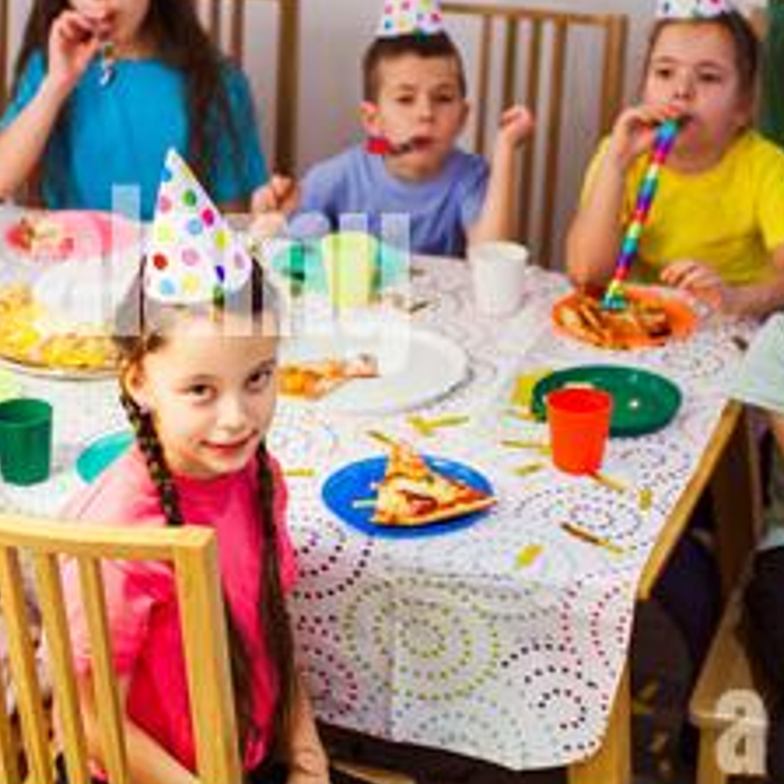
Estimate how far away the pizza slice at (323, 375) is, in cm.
214.5
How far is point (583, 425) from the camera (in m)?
1.902
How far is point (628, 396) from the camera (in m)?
2.080
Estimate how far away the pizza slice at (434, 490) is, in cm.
185.0
